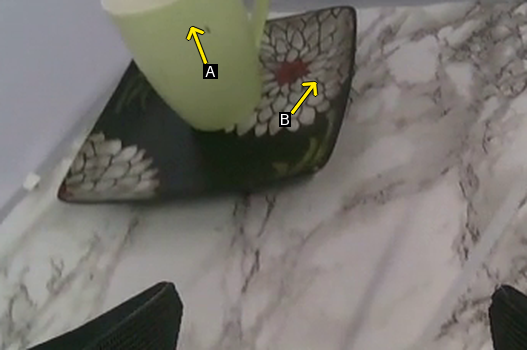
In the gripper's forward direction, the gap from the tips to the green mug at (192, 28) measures 237 millimeters.
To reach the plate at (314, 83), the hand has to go left.
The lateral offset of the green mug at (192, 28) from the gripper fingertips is 83 millimeters left.
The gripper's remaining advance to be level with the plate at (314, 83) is 273 millimeters.
